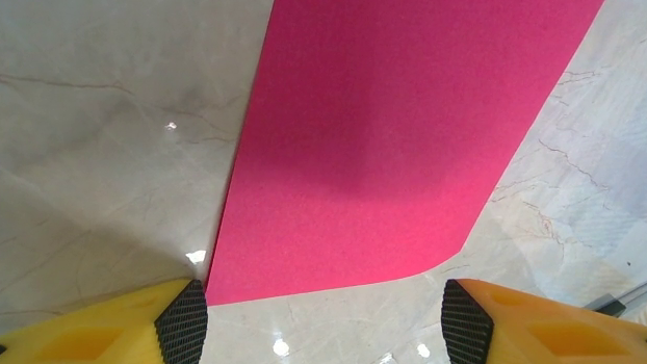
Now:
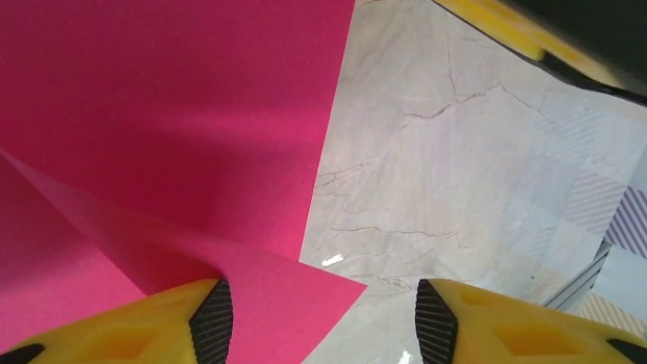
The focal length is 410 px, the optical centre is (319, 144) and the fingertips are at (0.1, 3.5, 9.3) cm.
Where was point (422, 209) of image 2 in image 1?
[604, 148]
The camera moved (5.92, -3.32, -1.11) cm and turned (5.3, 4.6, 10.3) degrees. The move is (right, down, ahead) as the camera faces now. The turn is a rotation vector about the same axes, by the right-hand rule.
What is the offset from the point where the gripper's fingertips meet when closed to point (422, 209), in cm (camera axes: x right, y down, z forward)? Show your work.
Same point in image 1: (604, 148)
Lens distortion: small
Without the rotation = (604, 148) rotated by (-5.3, -4.6, -10.3) degrees = (557, 139)
Parallax in x = 557 - 422 = 135 px
Pixels from centre = 557 - 319 = 238 px
Depth = (focal length * move right - pixels from centre * move ahead) / parallax = (410 * 5.92 - 238 * (-1.11)) / 135 = (2427.2 - (-264.18)) / 135 = 2691.38 / 135 = 19.9 cm
Right of the camera = (x - centre x) * depth / focal length = (422 - 319) * 19.9 / 410 = 5.0 cm
Down from the camera = (y - centre y) * depth / focal length = (209 - 144) * 19.9 / 410 = 3.2 cm
Offset = (right, down, depth) - fingertips = (5.0, 3.2, 19.9) - (0.1, 3.5, 9.3) = (4.9, -0.3, 10.6) cm
Is that point where the fingertips would close? no
